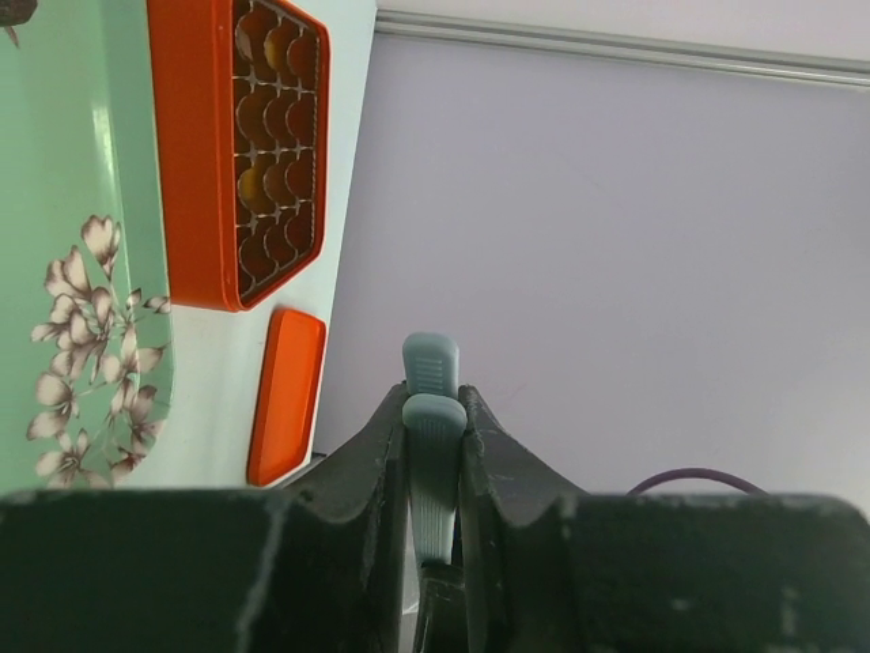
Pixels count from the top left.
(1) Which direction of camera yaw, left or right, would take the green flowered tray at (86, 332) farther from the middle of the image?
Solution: Right.
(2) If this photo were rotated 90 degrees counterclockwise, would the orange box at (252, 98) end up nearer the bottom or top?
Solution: Bottom.
